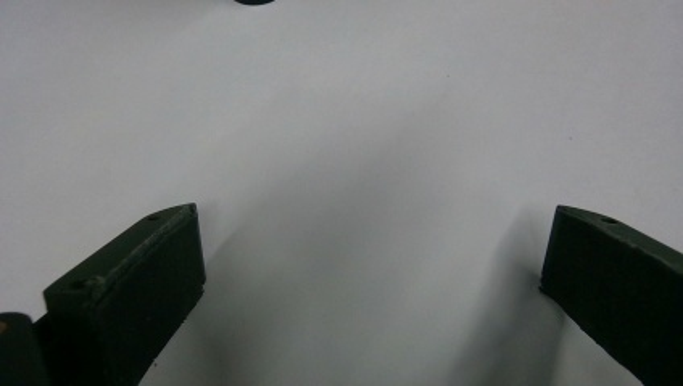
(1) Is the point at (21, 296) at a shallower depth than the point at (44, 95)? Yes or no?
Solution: Yes
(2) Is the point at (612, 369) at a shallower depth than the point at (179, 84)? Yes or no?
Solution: Yes
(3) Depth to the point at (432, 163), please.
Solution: About 119 millimeters
